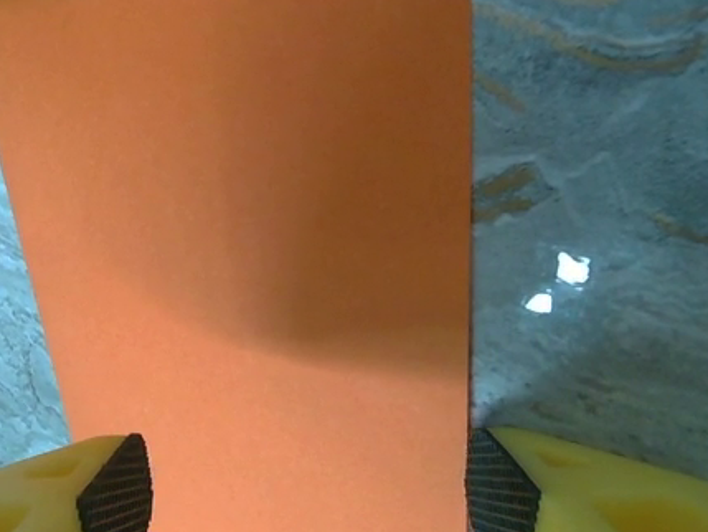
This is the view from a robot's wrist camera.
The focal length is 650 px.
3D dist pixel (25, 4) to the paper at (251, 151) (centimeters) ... 4.9
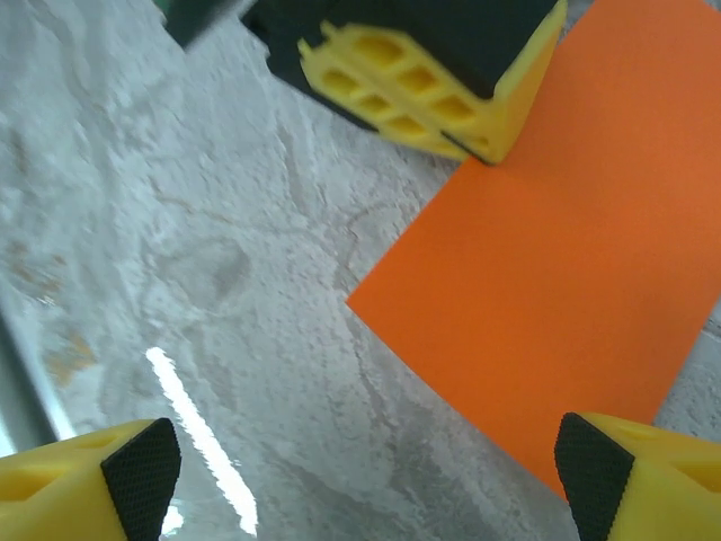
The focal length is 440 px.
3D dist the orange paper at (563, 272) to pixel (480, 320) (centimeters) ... 3.3
